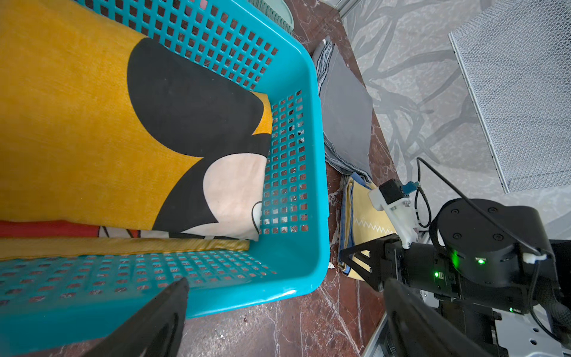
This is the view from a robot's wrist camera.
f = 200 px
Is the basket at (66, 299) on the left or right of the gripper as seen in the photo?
left

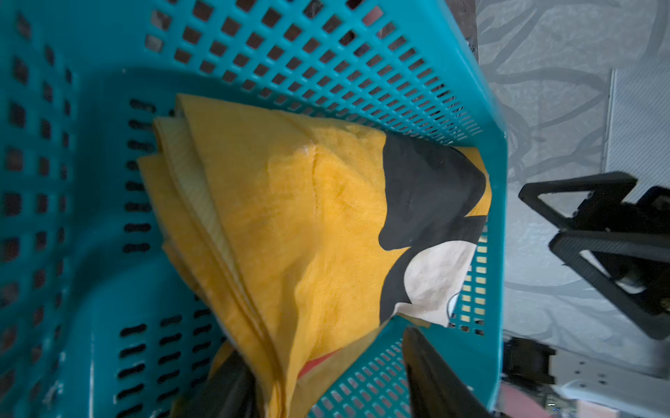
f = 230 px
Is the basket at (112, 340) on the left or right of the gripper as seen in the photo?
left

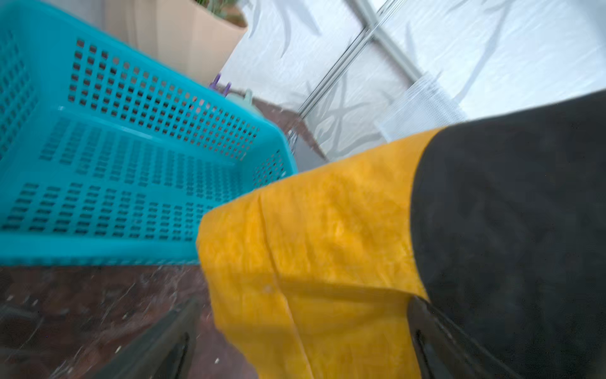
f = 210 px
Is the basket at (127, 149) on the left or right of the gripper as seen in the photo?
left

